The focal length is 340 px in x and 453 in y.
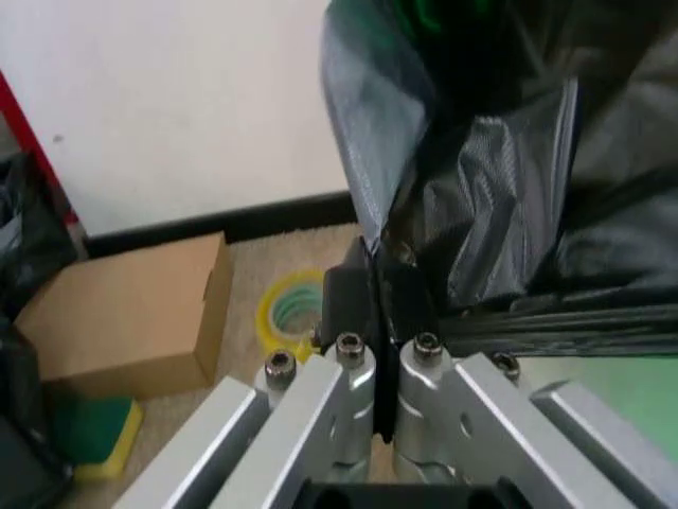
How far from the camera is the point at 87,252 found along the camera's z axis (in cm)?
62.9

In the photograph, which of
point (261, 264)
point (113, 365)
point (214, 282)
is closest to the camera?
point (113, 365)

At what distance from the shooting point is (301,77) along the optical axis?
50.9cm

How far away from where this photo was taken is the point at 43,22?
1.532 ft

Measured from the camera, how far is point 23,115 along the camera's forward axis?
52.6 centimetres

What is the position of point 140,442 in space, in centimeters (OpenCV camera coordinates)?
(-23.8, 17.1, 41.3)

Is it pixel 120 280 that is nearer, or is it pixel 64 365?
pixel 64 365

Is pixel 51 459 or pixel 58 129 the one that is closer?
pixel 51 459

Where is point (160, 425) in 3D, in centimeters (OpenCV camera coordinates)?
(-22.0, 15.9, 42.5)

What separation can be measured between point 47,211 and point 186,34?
0.978 ft

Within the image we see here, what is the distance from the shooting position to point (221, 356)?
19.07 inches

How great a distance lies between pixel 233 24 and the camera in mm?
474

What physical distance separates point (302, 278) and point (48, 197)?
41.4 cm

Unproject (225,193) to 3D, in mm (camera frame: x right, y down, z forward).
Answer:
(-194, -81, 598)

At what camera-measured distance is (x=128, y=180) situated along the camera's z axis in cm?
58.0

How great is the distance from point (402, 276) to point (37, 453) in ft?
1.331

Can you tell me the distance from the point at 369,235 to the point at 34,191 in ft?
1.996

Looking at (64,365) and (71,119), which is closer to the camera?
(64,365)

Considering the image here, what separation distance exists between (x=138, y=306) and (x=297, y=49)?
1.157ft

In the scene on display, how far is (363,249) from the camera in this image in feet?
0.419

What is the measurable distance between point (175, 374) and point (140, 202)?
0.932 ft

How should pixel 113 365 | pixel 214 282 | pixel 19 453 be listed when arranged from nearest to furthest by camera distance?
pixel 19 453
pixel 113 365
pixel 214 282

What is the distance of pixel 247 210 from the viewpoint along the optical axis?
617 millimetres
